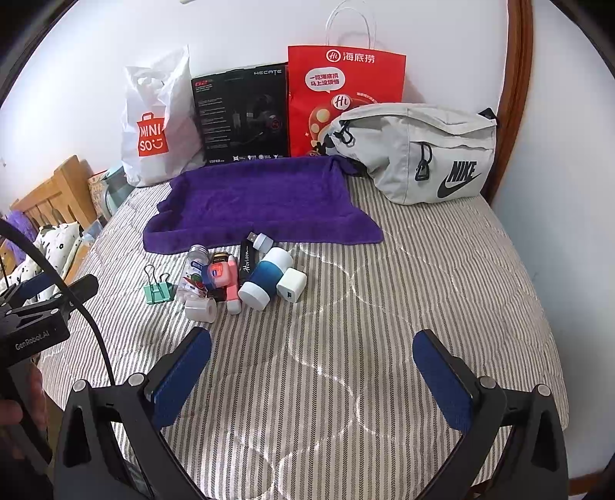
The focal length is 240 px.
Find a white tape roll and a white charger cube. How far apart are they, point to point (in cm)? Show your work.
White tape roll: pixel (200, 309), depth ≈ 24.5 cm
White charger cube: pixel (291, 284), depth ≈ 26.9 cm
Difference in the image plane ≈ 10.7 cm
Depth difference = 26.9 - 24.5 = 2.4 cm
Straight-line distance = √(difference in the image plane² + depth difference²) = √(10.7² + 2.4²) = 11.0 cm
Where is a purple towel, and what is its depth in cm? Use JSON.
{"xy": [258, 200], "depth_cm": 41.3}
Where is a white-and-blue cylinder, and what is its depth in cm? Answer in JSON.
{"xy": [265, 278], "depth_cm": 26.8}
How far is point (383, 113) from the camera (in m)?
0.306
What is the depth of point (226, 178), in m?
0.457
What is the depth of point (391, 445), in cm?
17.0
